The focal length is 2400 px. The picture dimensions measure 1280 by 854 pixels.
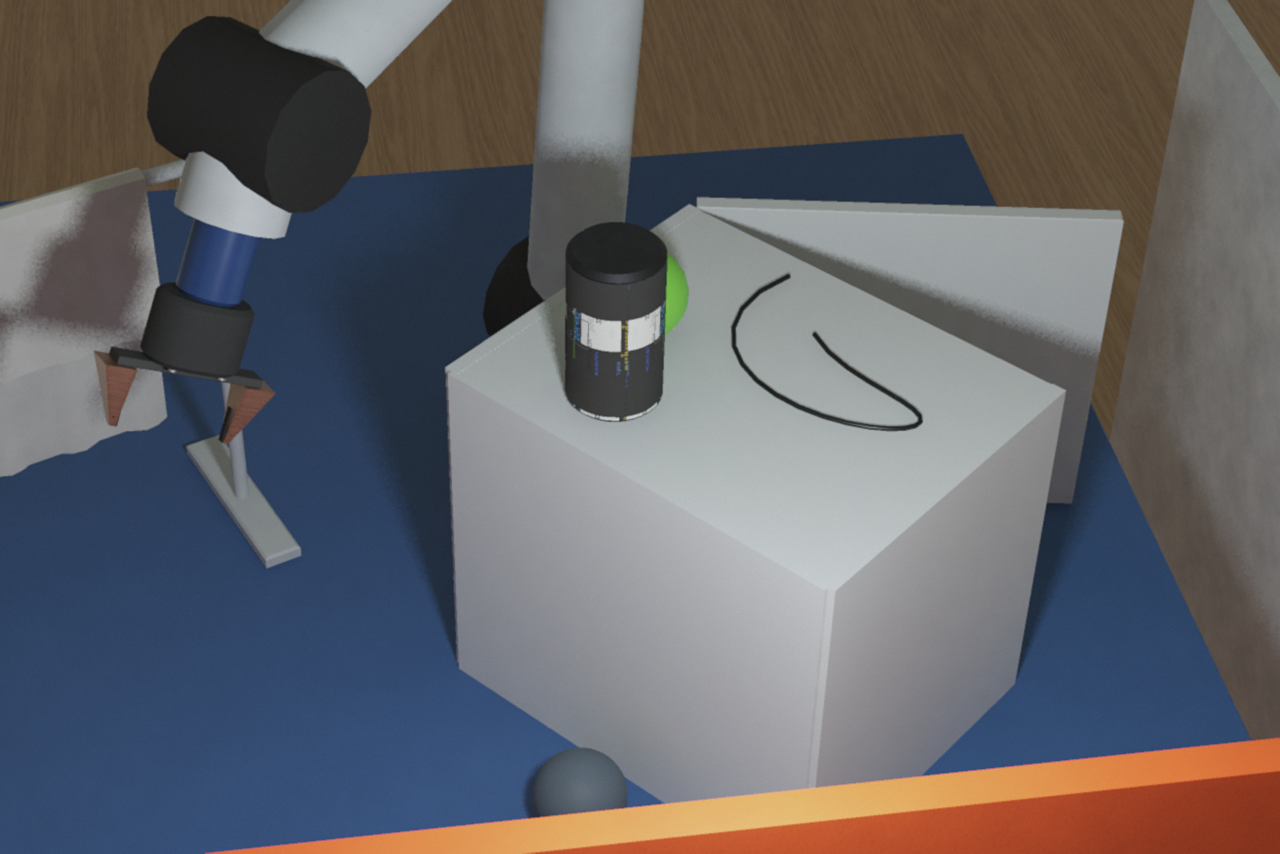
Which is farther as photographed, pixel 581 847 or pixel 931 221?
pixel 931 221

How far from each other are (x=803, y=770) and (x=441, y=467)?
52.8 cm

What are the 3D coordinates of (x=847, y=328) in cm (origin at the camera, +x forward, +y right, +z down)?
(168.6, 14.6, -6.9)

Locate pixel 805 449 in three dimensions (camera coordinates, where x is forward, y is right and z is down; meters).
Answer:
(1.585, 0.109, 0.015)

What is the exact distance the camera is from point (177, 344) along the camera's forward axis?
152.2cm

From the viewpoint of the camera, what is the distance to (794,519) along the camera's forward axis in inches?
60.30

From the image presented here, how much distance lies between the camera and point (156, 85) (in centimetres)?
149.7

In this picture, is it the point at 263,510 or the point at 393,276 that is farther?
the point at 393,276

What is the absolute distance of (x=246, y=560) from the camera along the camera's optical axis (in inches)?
75.11

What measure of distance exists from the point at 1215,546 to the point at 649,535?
103.3cm

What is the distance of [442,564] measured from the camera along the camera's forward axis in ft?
6.26

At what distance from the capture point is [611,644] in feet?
5.47

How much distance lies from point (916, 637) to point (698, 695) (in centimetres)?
15.2

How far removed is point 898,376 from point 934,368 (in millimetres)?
27

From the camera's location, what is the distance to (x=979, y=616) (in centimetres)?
169.8

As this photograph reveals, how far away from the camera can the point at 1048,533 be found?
1953 millimetres

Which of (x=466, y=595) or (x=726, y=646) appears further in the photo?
(x=466, y=595)

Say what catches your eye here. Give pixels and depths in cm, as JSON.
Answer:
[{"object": "ball", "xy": [579, 784], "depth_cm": 165.2}]
